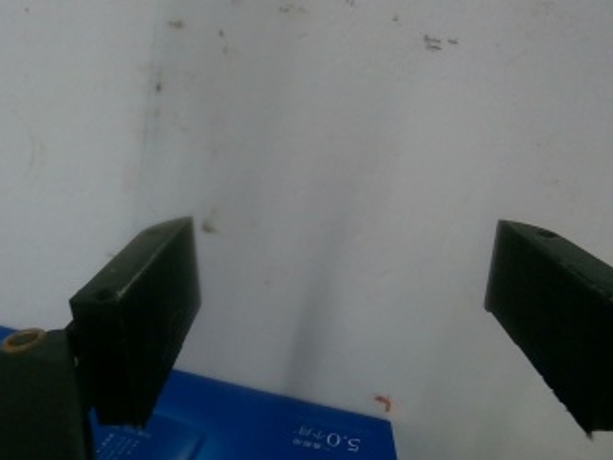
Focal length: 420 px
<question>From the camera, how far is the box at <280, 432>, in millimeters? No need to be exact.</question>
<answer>That's 202 millimetres.</answer>
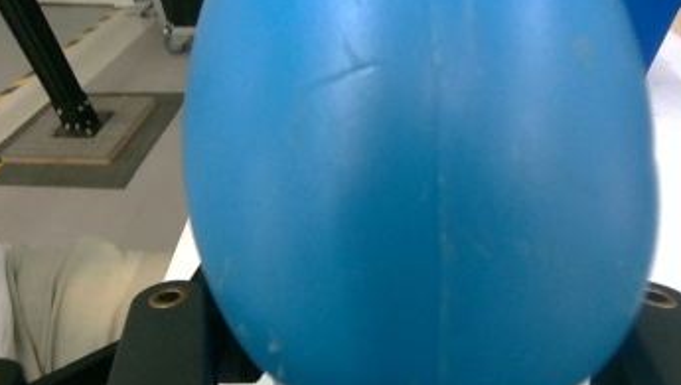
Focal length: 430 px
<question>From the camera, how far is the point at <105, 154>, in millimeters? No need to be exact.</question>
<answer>That's 1367 millimetres.</answer>
